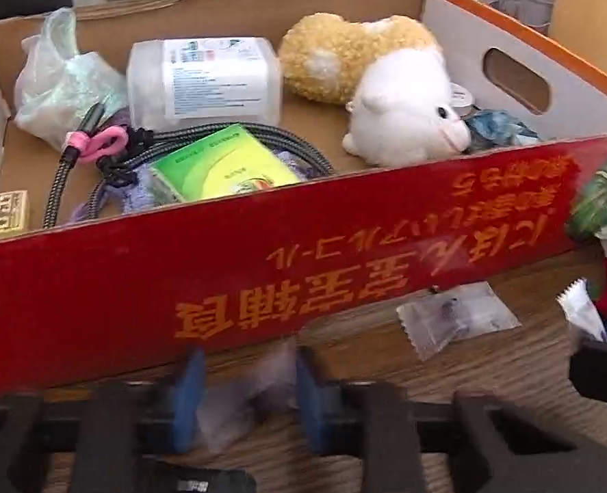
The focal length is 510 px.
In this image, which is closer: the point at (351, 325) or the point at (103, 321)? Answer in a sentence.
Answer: Of the point at (351, 325) and the point at (103, 321), the lower depth value goes to the point at (103, 321).
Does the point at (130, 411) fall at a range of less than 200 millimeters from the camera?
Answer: yes
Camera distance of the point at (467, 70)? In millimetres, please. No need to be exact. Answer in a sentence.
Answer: The estimated depth of the point at (467, 70) from the camera is 331 millimeters.
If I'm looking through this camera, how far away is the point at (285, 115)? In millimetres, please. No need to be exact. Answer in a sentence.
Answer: From the lens, the point at (285, 115) is about 302 millimeters away.
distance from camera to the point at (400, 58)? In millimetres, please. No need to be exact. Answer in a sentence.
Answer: The distance between the lens and the point at (400, 58) is 263 millimeters.
